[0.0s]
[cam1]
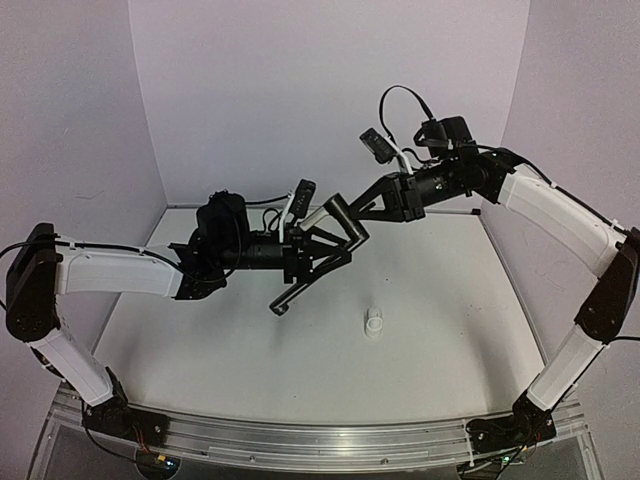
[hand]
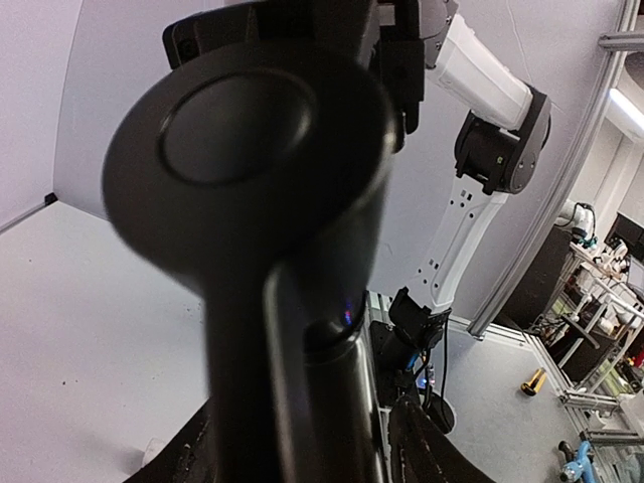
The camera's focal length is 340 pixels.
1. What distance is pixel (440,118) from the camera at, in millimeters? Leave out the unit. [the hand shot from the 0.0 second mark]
569
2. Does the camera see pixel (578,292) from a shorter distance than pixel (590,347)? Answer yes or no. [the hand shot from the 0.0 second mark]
no
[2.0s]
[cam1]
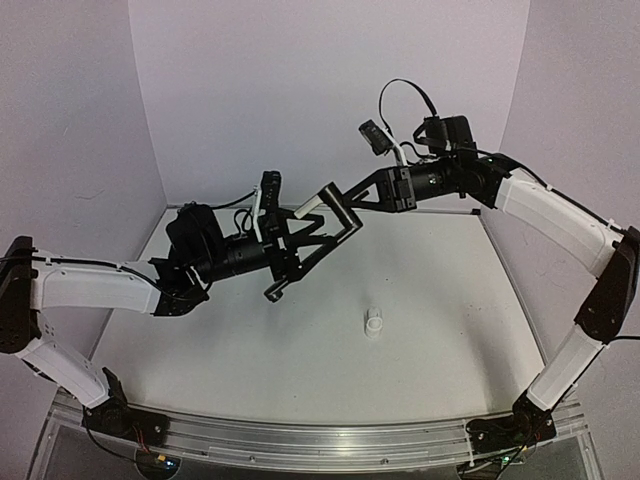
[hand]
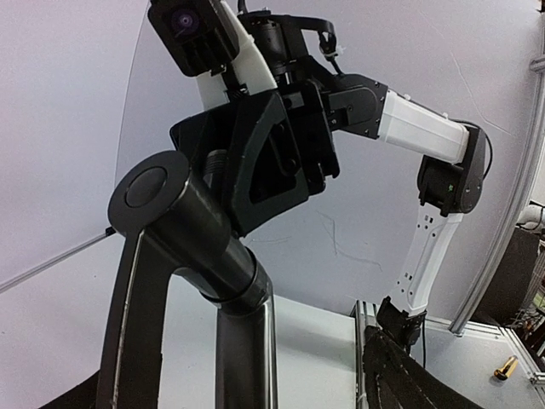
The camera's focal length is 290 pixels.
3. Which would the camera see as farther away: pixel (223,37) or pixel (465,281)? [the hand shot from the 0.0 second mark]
pixel (465,281)
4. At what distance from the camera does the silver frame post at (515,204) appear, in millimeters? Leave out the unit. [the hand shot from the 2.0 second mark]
516
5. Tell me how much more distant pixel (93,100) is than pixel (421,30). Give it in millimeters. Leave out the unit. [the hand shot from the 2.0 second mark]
110
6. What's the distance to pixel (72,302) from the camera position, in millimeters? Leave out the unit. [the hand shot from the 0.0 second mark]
424
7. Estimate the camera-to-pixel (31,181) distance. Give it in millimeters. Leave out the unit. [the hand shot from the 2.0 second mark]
495
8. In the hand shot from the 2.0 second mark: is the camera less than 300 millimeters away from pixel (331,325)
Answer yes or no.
no
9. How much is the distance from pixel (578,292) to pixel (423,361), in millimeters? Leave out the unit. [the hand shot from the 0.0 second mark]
2893
